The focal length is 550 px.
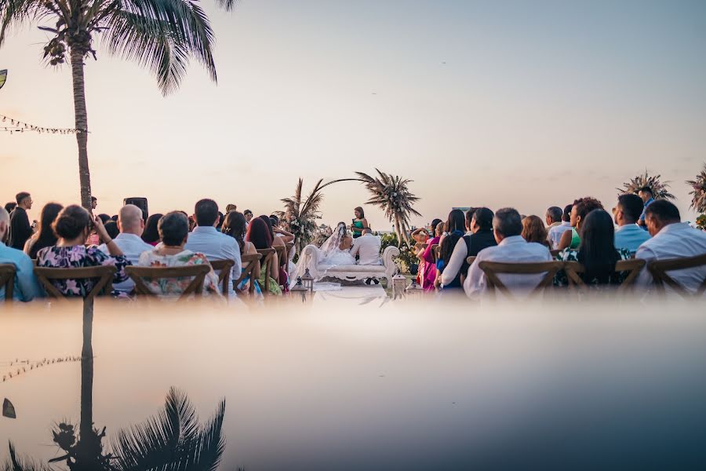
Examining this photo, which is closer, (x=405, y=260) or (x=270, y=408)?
(x=270, y=408)

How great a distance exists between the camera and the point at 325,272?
1163 centimetres

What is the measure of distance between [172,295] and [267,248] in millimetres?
3081

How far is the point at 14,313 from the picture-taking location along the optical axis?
1.19 m

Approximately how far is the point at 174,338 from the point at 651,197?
8149 mm

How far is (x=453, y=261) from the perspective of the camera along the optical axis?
4770 millimetres

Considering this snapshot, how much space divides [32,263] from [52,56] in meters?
10.5

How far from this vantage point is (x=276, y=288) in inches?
270

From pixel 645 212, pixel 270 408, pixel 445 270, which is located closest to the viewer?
pixel 270 408

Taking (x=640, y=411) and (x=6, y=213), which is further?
(x=6, y=213)

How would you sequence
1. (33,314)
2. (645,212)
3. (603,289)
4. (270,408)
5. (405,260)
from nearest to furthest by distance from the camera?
(270,408) → (33,314) → (603,289) → (645,212) → (405,260)

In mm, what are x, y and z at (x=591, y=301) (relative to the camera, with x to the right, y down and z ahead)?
(552, 154, 1279)

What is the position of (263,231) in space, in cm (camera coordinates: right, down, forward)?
(-107, -4, 658)

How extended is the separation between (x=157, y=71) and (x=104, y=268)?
10825 millimetres

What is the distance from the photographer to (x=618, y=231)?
4.70 m

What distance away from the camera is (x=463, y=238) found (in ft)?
15.7

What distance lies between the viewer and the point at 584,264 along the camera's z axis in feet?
12.0

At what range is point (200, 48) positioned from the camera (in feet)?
41.3

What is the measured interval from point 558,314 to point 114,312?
0.97 meters

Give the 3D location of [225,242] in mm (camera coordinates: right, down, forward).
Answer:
(-1113, 58, 4816)

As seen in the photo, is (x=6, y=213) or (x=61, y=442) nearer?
(x=61, y=442)

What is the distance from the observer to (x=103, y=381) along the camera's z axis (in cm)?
91

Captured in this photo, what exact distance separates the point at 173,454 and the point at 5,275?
9.06 ft
